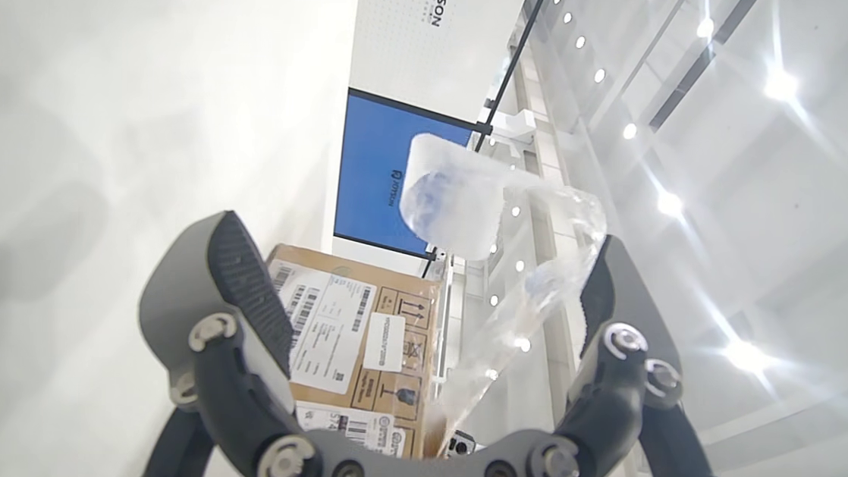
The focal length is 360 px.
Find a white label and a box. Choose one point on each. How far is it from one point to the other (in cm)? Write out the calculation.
White label: at (385, 331), depth ≈ 29.8 cm
Box: at (362, 358), depth ≈ 27.5 cm
Difference in the image plane ≈ 2.1 cm
Depth difference = 29.8 - 27.5 = 2.3 cm
Distance = √(difference in the image plane² + depth difference²) = √(2.1² + 2.3²) = 3.1 cm
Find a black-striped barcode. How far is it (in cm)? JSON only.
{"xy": [312, 294], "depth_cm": 30.1}
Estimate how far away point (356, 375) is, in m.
0.266
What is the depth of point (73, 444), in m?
0.135
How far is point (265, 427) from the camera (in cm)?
7.0
